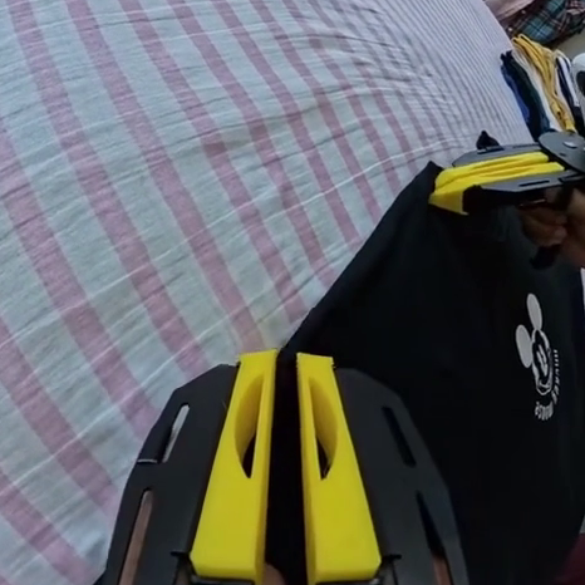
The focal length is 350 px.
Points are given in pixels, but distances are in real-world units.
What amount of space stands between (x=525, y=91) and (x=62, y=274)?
81.9cm

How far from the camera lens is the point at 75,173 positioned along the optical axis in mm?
131

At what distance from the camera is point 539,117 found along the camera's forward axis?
22.12 inches

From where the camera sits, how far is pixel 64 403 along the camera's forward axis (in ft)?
0.366

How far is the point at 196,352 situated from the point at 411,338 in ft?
0.457

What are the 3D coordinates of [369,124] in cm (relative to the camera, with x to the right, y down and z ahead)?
(5.9, -12.8, 25.4)

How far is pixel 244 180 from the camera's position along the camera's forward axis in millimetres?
184

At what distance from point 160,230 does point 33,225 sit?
55 mm

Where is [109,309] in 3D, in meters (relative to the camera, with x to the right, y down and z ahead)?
(-0.073, 0.005, 0.130)

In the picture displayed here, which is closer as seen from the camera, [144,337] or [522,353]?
[144,337]

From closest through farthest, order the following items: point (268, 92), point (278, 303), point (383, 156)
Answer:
point (278, 303)
point (268, 92)
point (383, 156)

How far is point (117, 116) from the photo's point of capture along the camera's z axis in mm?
147

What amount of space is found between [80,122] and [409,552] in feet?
0.635

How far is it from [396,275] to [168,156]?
0.497 feet

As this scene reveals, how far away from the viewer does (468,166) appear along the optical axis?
10.19 inches

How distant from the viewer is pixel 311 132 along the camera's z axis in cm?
22.0

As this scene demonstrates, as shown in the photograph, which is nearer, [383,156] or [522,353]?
[383,156]

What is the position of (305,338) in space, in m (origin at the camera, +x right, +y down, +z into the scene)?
(0.007, 0.023, 0.178)

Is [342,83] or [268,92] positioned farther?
[342,83]

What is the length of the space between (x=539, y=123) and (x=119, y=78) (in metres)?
0.737

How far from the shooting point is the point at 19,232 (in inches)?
4.45

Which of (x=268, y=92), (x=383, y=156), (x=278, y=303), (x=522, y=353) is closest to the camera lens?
(x=278, y=303)

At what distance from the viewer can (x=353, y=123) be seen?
245mm
